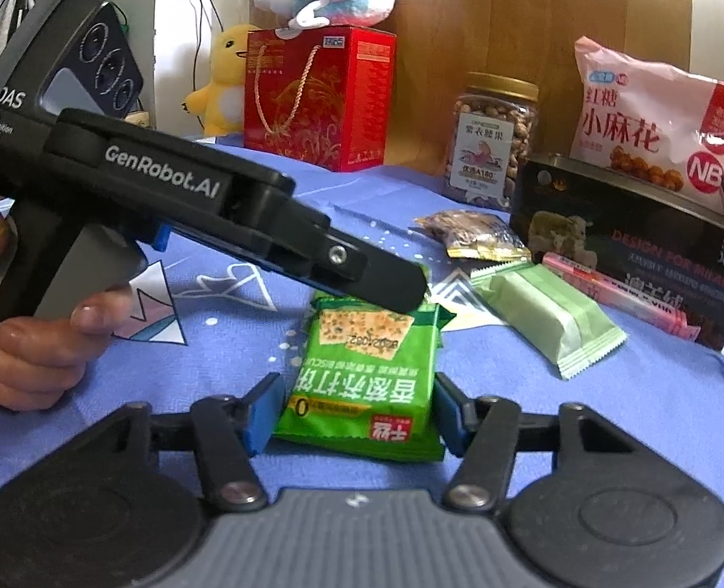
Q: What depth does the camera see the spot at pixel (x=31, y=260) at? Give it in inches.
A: ~4.3 in
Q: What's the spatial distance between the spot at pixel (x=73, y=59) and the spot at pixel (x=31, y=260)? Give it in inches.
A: ~3.1 in
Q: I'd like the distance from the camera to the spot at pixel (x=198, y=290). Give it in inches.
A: ~8.8 in
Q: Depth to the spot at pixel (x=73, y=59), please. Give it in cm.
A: ~9.1 cm
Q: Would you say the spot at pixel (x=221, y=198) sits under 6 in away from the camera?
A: Yep
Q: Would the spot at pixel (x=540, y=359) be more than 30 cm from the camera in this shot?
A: Nope
